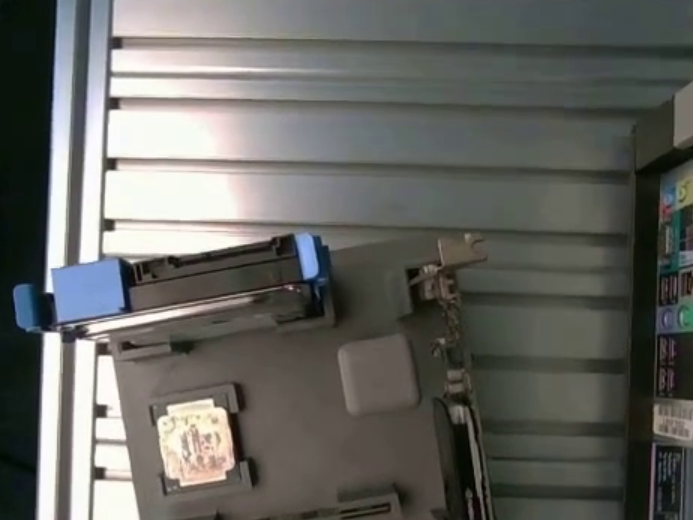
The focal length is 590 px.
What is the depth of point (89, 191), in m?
0.378
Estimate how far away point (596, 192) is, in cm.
36.6
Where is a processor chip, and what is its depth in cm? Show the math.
Pixel: (195, 433)
Opposite edges: (190, 403), (201, 483)
Span in the image = √((201 - 190)² + (483 - 403)²) = 81 px
True span ≈ 4.8 cm
Depth = focal length × true span / span in the image = 590 × 4.8 / 81 = 35.0 cm
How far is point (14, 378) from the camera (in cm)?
119.6
